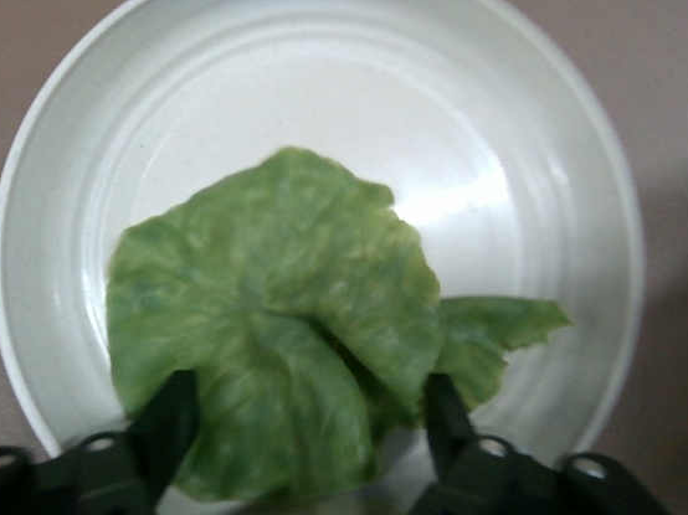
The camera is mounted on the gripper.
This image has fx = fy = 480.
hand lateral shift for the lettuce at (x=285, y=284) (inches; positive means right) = -0.3
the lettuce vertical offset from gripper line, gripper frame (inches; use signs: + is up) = 1.7
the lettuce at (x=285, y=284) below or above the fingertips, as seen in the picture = above
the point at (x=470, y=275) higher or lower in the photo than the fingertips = higher
